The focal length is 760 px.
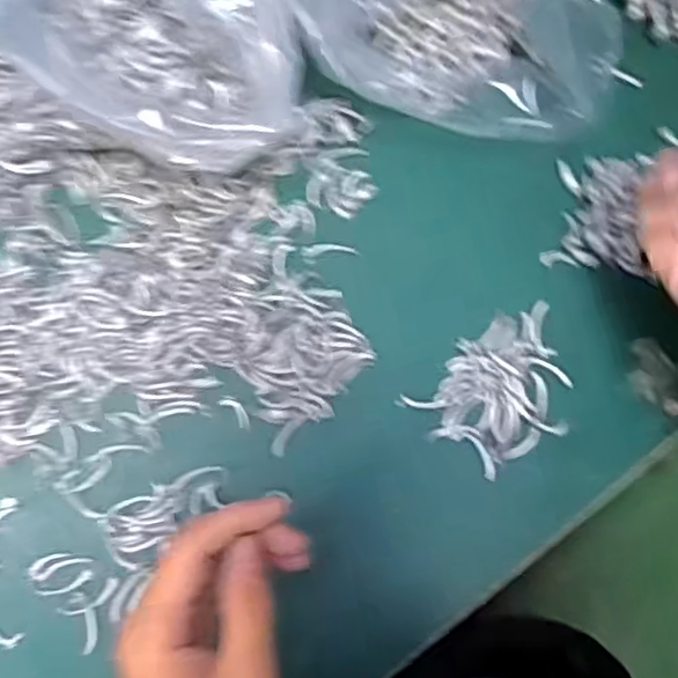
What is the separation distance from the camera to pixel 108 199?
0.441 metres

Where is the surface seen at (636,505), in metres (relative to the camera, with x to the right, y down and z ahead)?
(0.424, 0.236, 1.069)

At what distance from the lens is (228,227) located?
1.421 feet

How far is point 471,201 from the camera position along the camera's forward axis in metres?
0.447

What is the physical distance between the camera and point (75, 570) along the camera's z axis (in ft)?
1.278

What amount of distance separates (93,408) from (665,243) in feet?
0.982

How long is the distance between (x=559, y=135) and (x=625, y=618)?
86.2 cm

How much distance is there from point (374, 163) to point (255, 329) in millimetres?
122

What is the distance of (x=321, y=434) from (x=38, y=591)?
0.534ft

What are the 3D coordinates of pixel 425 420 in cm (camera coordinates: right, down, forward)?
(4.7, 4.5, 41.3)

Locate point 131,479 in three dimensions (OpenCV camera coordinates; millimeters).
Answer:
(-108, 74, 401)

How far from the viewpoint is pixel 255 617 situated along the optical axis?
28.6 cm

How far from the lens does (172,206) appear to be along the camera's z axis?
0.436m

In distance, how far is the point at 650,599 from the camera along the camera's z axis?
3.516 feet

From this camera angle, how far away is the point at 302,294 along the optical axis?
0.427 meters

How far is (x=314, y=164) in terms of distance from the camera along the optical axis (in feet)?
1.471

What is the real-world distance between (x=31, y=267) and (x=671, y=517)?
95.5 centimetres

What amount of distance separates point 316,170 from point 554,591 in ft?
2.626
